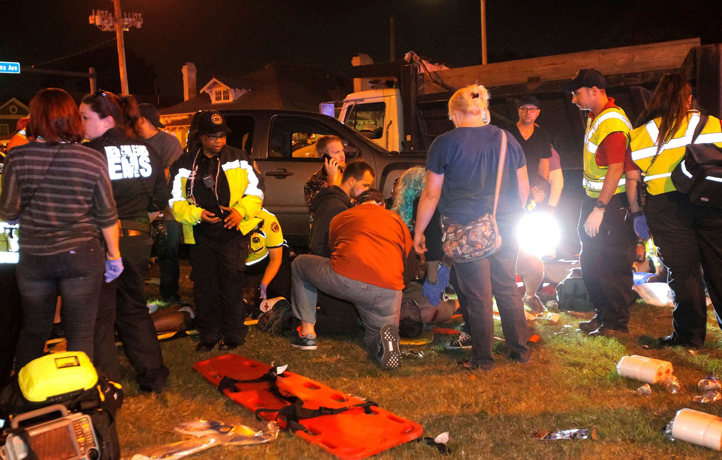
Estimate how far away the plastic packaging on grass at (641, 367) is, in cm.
377.1
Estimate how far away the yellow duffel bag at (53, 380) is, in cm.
278.5
